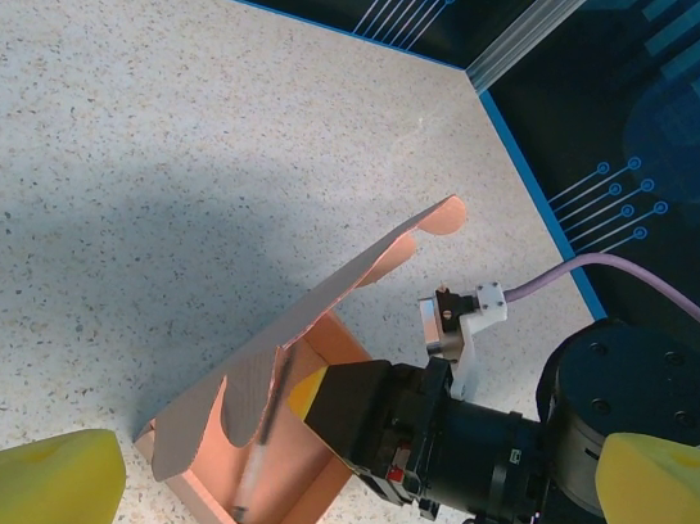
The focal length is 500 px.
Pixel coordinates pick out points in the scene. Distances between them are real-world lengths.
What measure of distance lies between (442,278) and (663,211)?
37.9 centimetres

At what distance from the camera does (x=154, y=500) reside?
11.15 inches

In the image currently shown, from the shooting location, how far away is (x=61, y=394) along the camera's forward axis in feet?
0.920

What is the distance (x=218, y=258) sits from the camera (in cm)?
38.5

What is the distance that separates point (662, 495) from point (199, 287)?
0.330 m

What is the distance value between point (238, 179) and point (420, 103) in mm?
354

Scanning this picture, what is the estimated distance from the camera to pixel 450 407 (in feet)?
0.868

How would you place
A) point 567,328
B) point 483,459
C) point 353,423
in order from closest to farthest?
point 483,459, point 353,423, point 567,328

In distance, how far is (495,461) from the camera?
23.9 cm

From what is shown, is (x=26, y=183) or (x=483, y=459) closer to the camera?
(x=483, y=459)

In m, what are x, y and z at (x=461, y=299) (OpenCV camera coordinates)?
(0.069, 0.024, 0.308)

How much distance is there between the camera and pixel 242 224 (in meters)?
0.413

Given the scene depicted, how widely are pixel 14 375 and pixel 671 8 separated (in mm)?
833

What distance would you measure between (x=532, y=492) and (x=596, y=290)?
0.605 meters

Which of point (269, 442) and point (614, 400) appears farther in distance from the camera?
point (269, 442)

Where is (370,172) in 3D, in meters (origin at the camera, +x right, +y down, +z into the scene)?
(0.022, -0.097, 0.550)

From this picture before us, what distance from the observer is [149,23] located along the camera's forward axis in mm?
457

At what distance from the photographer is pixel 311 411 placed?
0.921ft

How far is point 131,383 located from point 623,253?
68.9 centimetres

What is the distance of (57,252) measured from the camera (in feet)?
1.035

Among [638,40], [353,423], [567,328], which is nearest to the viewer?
[353,423]

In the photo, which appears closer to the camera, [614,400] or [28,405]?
[614,400]

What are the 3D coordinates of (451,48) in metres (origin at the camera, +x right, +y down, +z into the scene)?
(0.161, -0.340, 0.800)
